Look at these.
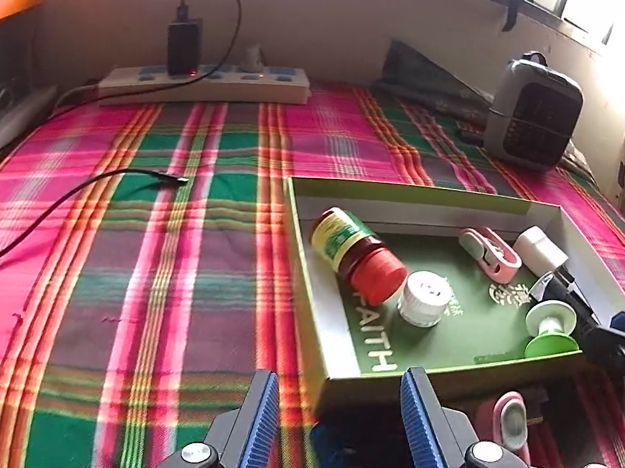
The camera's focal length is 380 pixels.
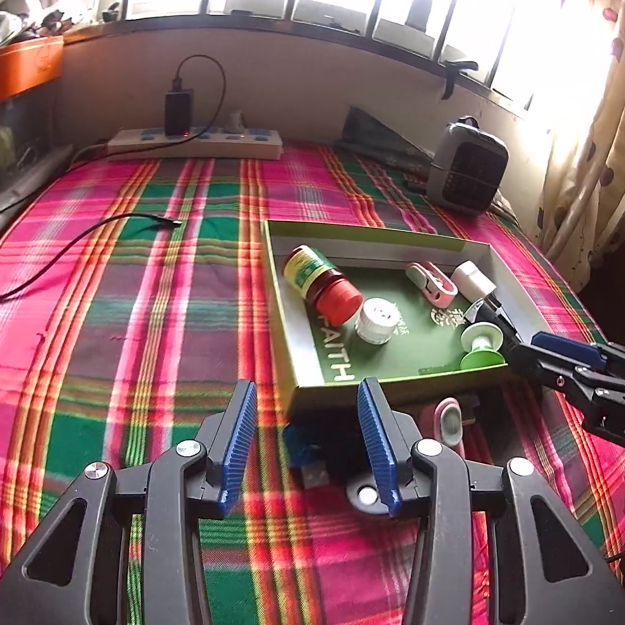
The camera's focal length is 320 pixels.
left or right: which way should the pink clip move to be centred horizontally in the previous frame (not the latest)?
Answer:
left
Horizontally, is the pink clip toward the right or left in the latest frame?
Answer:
right
